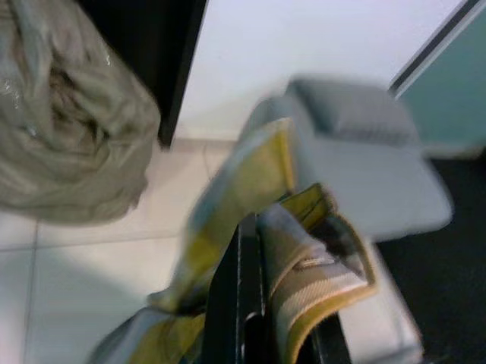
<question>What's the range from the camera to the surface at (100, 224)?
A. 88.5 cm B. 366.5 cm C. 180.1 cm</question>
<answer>A.</answer>
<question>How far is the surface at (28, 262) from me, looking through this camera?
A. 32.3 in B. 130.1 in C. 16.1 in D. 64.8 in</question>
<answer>A.</answer>
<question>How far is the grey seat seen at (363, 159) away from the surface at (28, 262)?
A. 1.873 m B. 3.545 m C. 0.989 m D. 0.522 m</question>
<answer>C.</answer>
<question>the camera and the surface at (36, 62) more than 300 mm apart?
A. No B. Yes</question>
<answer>B.</answer>
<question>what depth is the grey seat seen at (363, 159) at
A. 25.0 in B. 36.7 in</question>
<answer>B.</answer>
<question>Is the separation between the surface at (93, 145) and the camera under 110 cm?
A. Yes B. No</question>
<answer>A.</answer>
